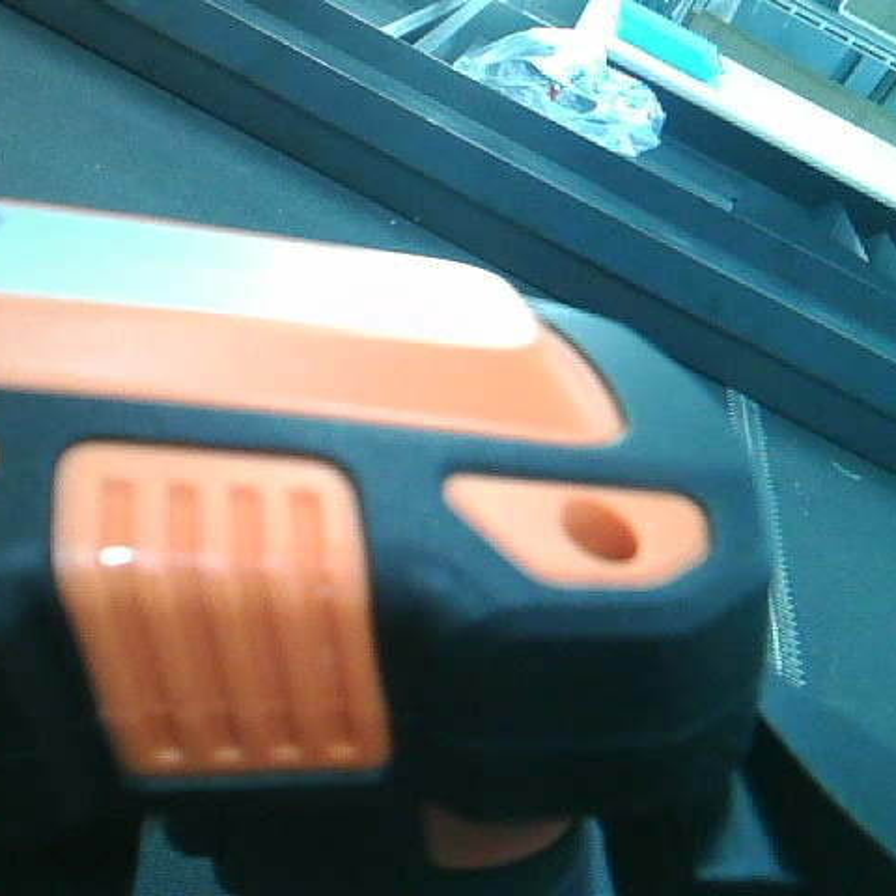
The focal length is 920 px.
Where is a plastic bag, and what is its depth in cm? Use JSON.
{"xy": [553, 70], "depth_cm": 132.2}
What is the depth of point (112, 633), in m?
0.056
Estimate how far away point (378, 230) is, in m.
0.690
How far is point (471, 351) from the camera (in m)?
0.072
